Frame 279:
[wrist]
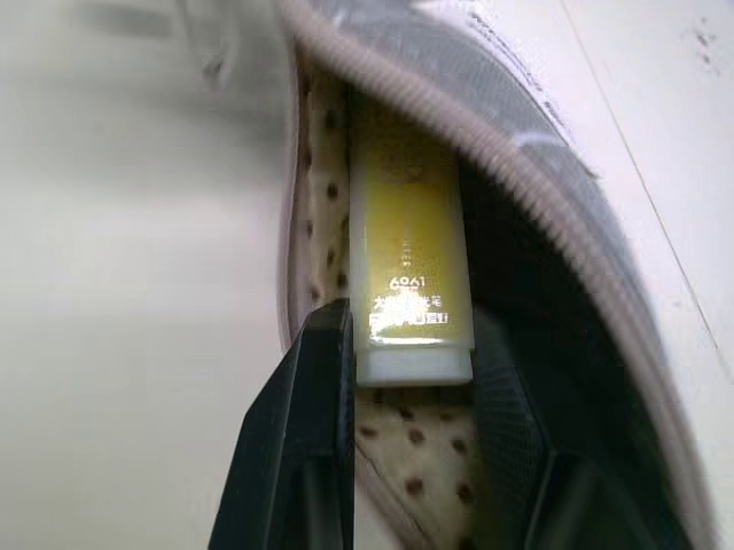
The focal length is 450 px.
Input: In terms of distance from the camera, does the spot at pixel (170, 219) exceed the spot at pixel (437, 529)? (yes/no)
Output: yes
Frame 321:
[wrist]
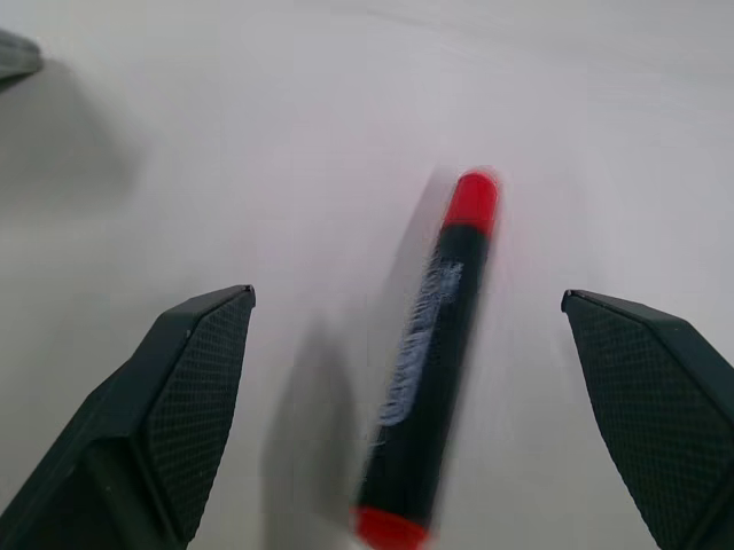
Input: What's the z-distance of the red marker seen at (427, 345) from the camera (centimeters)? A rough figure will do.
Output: ~11 centimetres
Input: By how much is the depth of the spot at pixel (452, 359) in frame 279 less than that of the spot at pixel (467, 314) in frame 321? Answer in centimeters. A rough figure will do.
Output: 4 centimetres
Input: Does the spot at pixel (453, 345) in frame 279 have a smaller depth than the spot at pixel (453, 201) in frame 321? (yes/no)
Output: yes
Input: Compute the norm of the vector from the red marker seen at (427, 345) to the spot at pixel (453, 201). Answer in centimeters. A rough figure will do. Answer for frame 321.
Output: ~6 centimetres
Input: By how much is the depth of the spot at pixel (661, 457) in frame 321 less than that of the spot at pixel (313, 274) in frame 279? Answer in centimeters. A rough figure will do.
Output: 3 centimetres
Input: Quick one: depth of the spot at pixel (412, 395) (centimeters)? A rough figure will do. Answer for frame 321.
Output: ~11 centimetres
